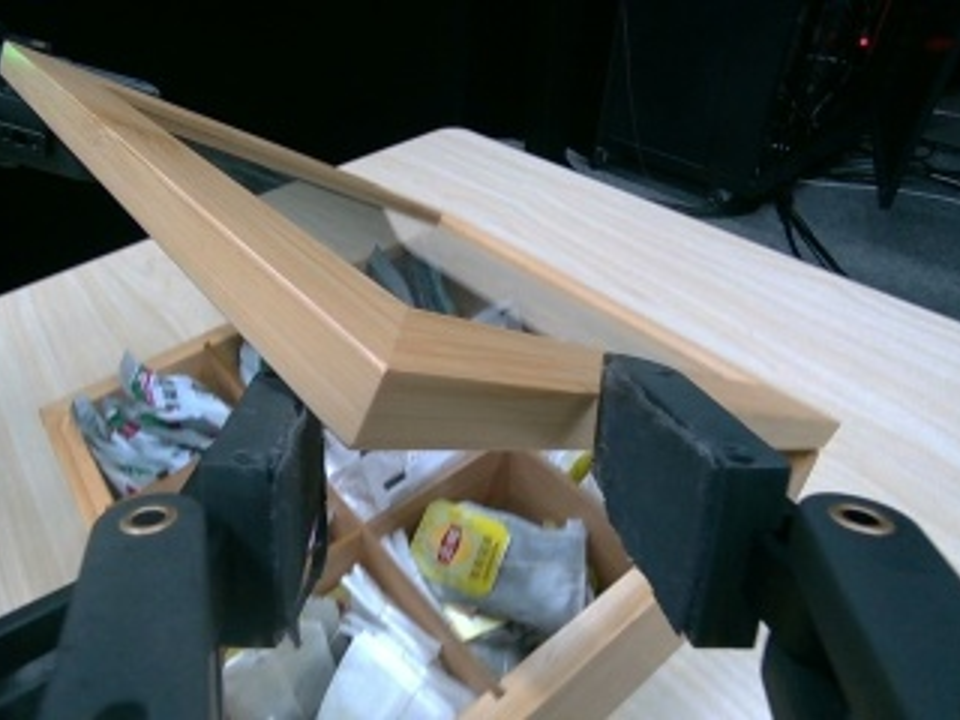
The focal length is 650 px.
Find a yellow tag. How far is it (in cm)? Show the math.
Location: (460, 535)
Endpoints: (419, 531), (499, 564)
Size in the image = sqrt((499 - 419)^2 + (564 - 531)^2) = 87 px
Real size: about 3.1 cm
Depth = focal length * real size / size in the image = 650 * 3.1 / 87 = 23.2 cm
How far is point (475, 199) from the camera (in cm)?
56.7
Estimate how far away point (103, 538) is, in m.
0.061
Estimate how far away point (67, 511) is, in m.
0.342
